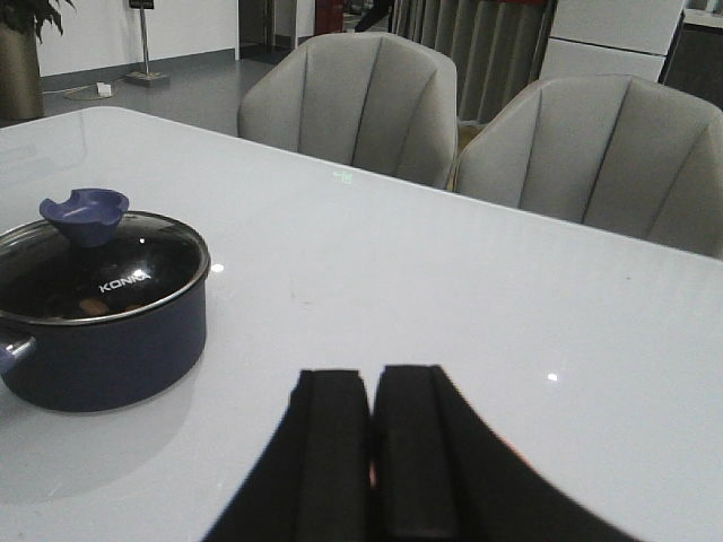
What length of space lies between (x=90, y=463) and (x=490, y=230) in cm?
55.2

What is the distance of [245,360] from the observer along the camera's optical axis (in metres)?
0.482

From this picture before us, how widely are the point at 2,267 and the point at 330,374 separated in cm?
40.6

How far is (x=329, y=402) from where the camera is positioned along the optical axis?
0.329ft

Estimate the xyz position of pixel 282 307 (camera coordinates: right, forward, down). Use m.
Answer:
(-0.083, 0.555, 0.048)

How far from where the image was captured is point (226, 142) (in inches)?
38.39

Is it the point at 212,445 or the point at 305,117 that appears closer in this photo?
the point at 212,445

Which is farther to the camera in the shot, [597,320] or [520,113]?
[520,113]

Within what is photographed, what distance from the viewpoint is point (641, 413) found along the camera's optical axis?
0.471m

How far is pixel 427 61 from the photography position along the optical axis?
1.110 metres

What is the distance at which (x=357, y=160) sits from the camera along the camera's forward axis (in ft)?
3.977

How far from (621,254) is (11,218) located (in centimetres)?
76.1

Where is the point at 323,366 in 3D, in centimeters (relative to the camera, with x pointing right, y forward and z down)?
(-3.7, 48.6, 9.4)

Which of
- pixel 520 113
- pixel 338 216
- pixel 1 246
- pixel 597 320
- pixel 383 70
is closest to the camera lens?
pixel 1 246

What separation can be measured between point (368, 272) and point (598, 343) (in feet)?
0.821

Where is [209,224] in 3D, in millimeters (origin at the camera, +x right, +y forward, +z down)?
(-198, 702, -45)

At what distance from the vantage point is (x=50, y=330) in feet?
1.174

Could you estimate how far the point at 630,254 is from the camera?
731mm

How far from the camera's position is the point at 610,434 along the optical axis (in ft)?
1.469

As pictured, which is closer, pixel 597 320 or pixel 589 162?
pixel 597 320

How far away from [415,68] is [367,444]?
1105mm

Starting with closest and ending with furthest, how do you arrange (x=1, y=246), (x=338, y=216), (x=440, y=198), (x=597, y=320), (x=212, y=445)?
(x=212, y=445), (x=1, y=246), (x=597, y=320), (x=338, y=216), (x=440, y=198)

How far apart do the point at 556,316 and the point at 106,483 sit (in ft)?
1.453
